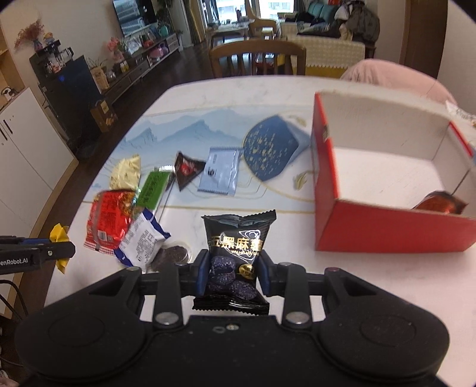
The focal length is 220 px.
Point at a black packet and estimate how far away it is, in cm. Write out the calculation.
Location: (189, 168)
Edge pixels: (179, 190), (191, 158)
Size in the image = √((191 - 179)² + (190 - 158)²) = 34 px
Real size ≈ 5.6 cm
Depth = focal length · real size / size in the image = 220 · 5.6 / 34 = 36.2 cm
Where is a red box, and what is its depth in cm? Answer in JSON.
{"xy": [380, 155], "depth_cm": 34.1}
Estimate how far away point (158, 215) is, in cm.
33.1
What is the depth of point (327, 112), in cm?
31.5
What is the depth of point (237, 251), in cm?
13.5
